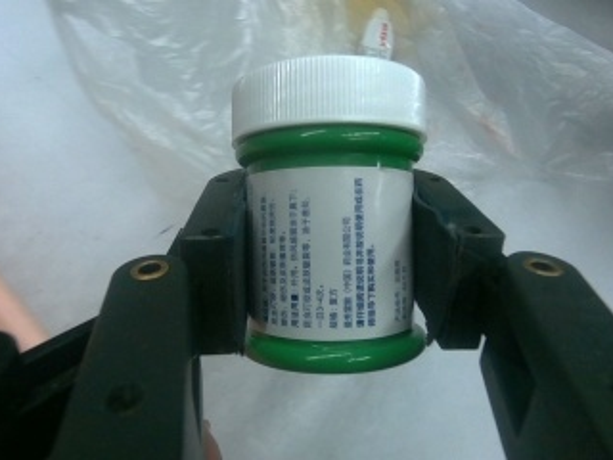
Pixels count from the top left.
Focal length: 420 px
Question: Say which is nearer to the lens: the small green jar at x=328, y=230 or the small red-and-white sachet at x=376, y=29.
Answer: the small green jar

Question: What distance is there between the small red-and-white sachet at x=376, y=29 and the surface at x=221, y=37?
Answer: 10.9cm

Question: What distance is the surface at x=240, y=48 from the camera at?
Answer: 27.3cm

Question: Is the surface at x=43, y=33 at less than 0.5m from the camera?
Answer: yes

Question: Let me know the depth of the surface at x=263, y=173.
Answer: 9.2cm

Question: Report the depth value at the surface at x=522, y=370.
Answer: 6.7cm

